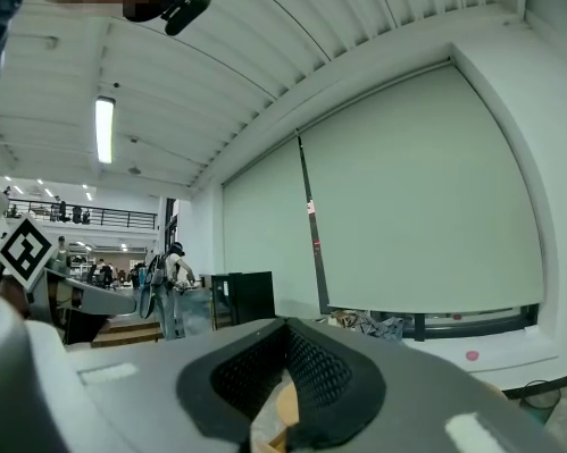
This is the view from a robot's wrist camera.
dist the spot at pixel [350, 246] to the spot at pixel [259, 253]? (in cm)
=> 113 cm
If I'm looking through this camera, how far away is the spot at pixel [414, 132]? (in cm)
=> 101 cm
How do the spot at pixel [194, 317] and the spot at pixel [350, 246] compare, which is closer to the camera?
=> the spot at pixel [350, 246]
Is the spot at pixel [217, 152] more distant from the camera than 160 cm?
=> yes
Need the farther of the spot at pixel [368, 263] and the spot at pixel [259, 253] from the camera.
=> the spot at pixel [259, 253]
